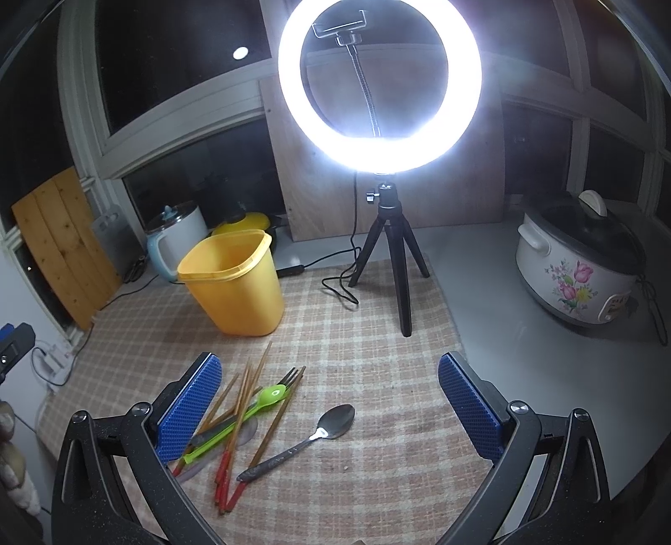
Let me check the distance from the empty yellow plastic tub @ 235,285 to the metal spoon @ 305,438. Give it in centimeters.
21.4
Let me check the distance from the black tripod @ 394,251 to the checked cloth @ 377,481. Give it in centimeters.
28.3
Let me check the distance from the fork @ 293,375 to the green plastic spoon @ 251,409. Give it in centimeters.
7.6
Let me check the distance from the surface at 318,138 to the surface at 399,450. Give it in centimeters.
39.5
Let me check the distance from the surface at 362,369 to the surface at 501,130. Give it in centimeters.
60.4
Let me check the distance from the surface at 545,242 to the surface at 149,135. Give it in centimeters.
92.2
